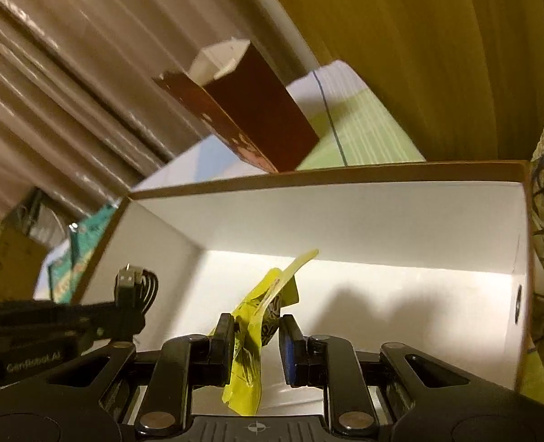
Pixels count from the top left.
Q: The yellow snack packet at (253, 336) — depth?
(A) 115 mm (B) 82 mm
A: A
Q: please estimate depth for the point at (16, 209)
(A) 1138 mm (B) 545 mm
A: A
Q: Which one is more distant from the lens: the point at (5, 173) or the point at (184, 322)?
(A) the point at (5, 173) (B) the point at (184, 322)
A: A
